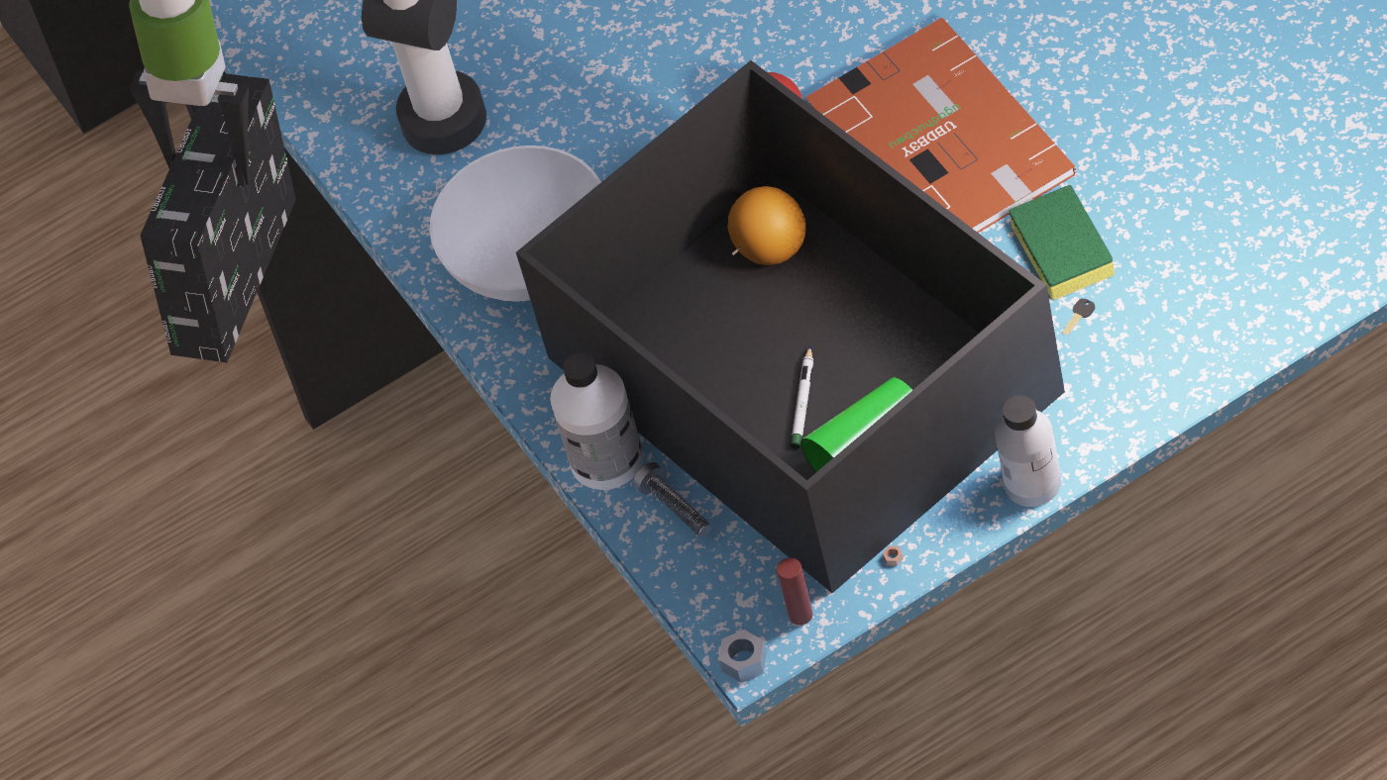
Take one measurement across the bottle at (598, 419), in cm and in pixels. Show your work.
Physical size ≈ 6.8 cm
Opposite edges: (560, 431), (630, 410)
Apparent size = √((630 − 560)² + (431 − 410)²) = 73 px
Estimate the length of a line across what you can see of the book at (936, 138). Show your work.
Physical size ≈ 13.9 cm
Opposite edges: (899, 172), (1000, 82)
Apparent size = √((1000 − 899)² + (172 − 82)²) = 135 px
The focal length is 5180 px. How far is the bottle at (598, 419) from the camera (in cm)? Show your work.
Depth = focal length × physical size ÷ apparent size = 5180 × 6.8 ÷ 73 = 482.5 cm
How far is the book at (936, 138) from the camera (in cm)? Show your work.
Depth = focal length × physical size ÷ apparent size = 5180 × 13.9 ÷ 135 = 533.3 cm
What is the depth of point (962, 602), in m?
5.714
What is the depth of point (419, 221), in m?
5.067
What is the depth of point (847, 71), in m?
5.091
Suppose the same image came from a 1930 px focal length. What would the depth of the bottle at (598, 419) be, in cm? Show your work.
Depth = focal length × physical size ÷ apparent size = 1930 × 6.8 ÷ 73 = 179.8 cm
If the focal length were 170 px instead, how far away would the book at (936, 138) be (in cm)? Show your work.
Depth = focal length × physical size ÷ apparent size = 170 × 13.9 ÷ 135 = 17.5 cm
